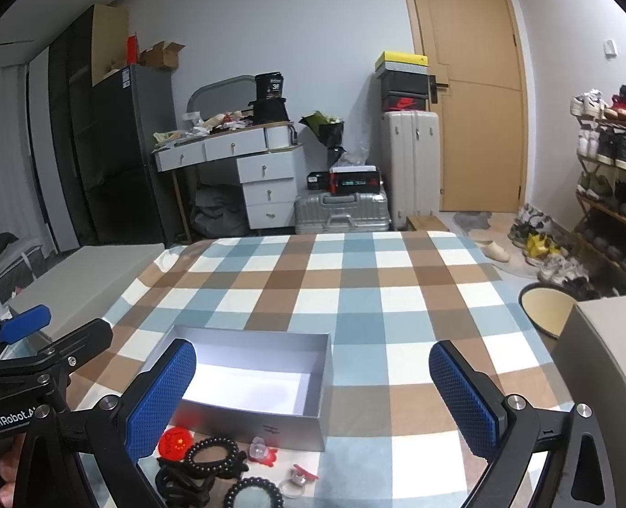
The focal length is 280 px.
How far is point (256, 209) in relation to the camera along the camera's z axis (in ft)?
5.493

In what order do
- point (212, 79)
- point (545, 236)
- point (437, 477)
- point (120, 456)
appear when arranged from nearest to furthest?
point (120, 456), point (437, 477), point (545, 236), point (212, 79)

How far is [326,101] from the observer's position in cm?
171.6

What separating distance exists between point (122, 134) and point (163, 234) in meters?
0.807

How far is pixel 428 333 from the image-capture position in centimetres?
32.0

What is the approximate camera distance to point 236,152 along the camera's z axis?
1.497 meters

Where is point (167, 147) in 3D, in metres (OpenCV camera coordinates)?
(-0.946, -0.696, 1.553)

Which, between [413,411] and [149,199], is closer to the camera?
[413,411]

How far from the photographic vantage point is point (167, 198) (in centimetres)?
180.2

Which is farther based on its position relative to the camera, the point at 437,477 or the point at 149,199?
the point at 149,199

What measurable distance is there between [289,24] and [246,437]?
2.184 metres

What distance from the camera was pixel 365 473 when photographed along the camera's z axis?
17.6 cm

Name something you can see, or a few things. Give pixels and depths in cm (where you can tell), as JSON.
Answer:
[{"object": "red badge", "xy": [176, 443], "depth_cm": 20.2}, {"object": "black bead bracelet", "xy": [216, 456]}, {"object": "grey box", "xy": [261, 422], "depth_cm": 18.8}]

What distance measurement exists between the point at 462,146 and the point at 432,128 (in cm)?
64.9

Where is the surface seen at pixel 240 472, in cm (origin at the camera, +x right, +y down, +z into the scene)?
(-6.3, 18.6, 17.9)

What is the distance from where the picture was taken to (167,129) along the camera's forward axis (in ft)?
5.838

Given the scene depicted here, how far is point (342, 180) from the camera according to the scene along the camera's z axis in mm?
1298

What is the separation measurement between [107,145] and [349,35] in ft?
6.215
